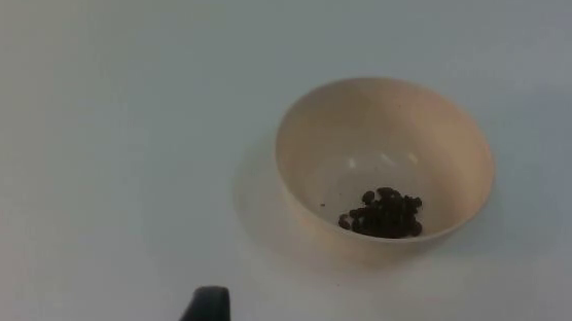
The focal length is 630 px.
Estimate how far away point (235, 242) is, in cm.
46.1
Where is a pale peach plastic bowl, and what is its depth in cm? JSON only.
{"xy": [356, 136], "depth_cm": 50.0}
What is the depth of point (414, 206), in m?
0.477
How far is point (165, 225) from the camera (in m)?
0.470
